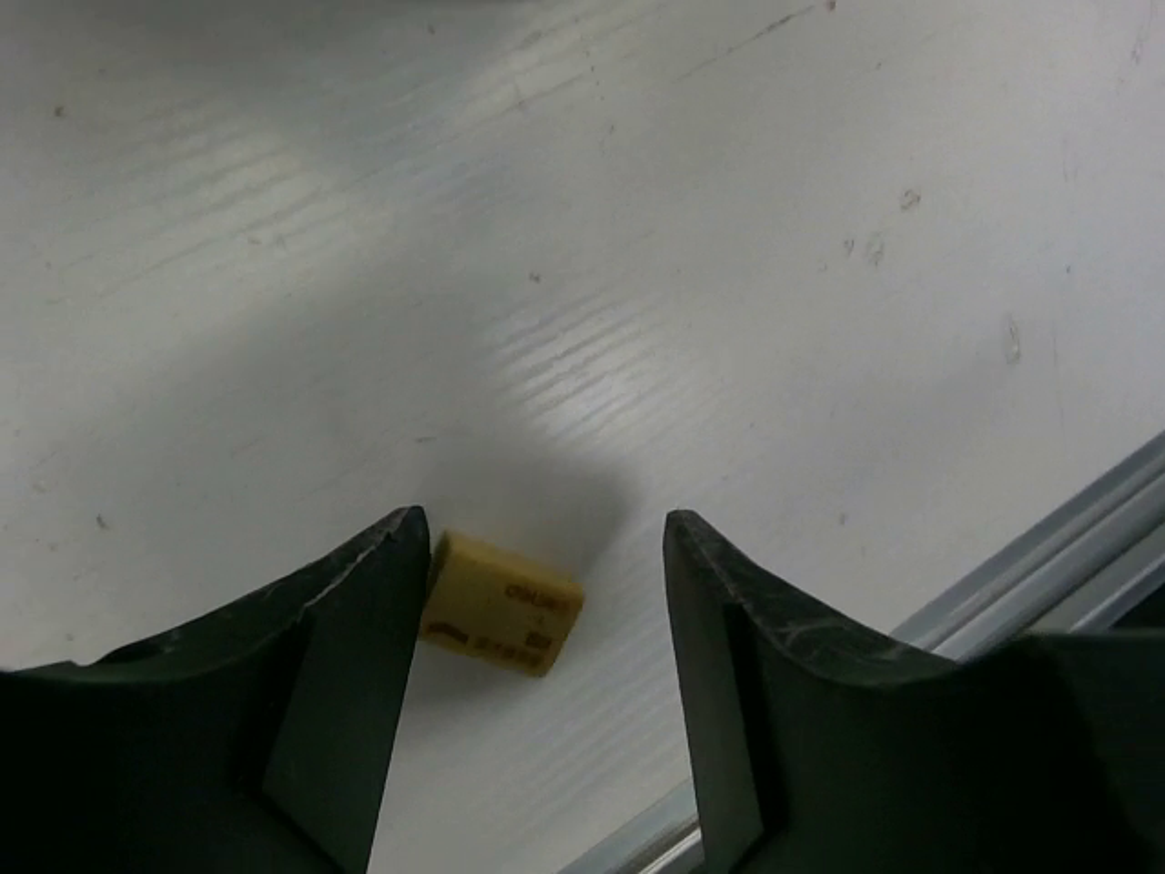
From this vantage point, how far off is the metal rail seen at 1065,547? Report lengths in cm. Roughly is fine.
22 centimetres
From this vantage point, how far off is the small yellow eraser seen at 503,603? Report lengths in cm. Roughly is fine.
15 centimetres
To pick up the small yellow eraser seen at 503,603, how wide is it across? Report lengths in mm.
33 millimetres
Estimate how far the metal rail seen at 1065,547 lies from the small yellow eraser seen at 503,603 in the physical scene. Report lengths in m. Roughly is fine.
0.18 metres
